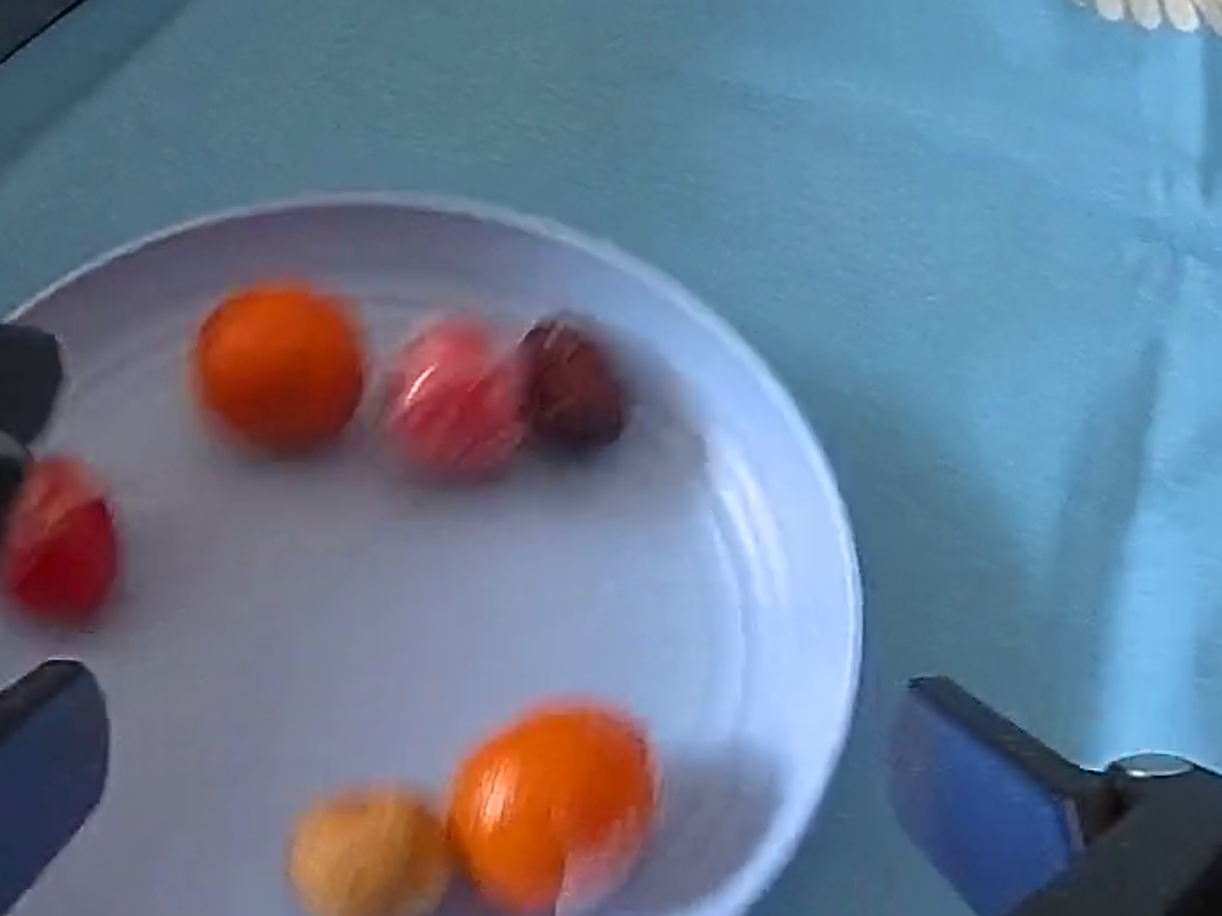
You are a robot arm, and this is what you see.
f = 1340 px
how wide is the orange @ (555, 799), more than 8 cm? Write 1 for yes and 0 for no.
0
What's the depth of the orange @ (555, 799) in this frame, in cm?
I'd estimate 21.2 cm.
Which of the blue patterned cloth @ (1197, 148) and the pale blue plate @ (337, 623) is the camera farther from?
the blue patterned cloth
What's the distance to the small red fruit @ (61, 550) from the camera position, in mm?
That's 251 mm.
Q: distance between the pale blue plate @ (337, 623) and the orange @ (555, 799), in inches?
approx 2.7 in
